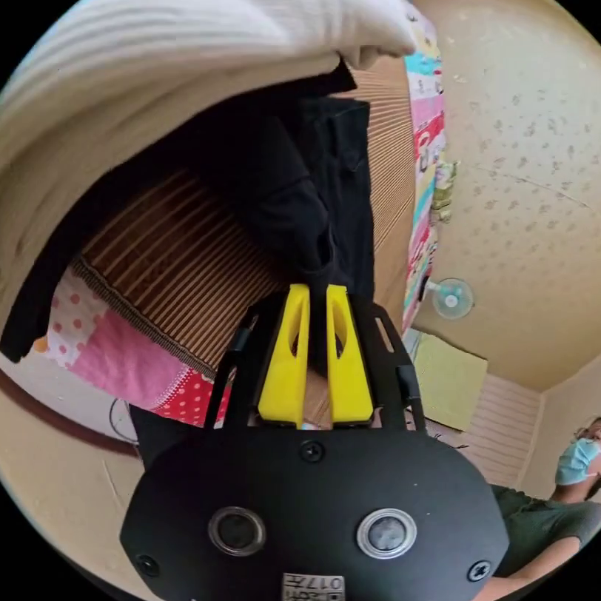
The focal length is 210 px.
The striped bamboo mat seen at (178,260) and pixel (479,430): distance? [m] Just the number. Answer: 3.39
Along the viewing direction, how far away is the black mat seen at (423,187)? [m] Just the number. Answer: not in the image
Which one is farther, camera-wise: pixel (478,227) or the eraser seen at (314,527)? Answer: not in this picture
